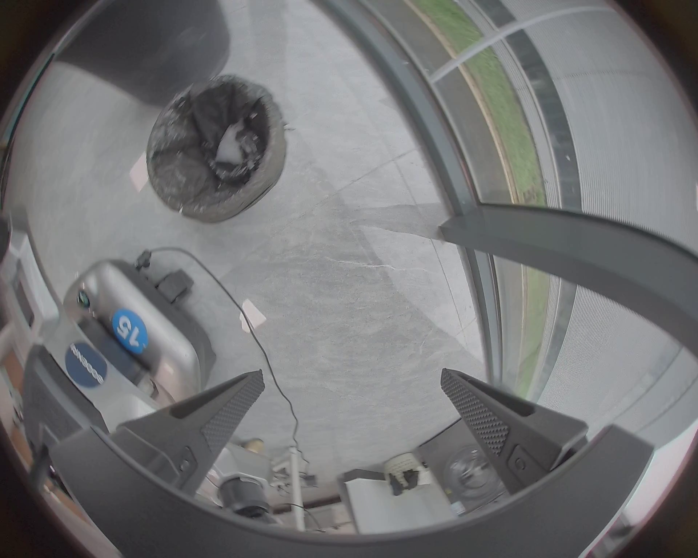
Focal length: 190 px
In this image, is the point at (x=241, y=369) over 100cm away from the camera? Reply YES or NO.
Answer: NO
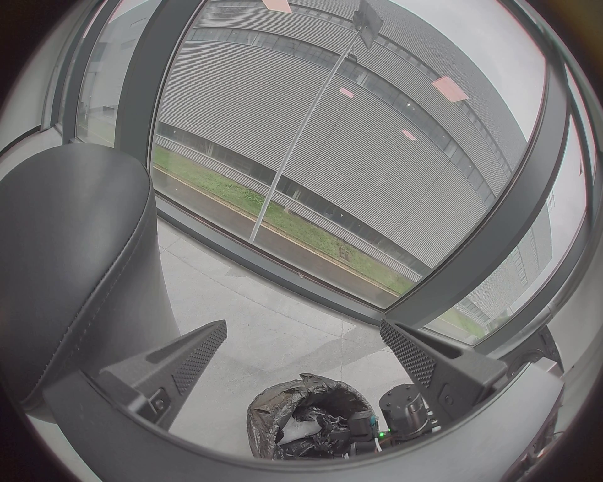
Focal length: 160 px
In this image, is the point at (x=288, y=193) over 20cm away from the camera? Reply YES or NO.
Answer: YES
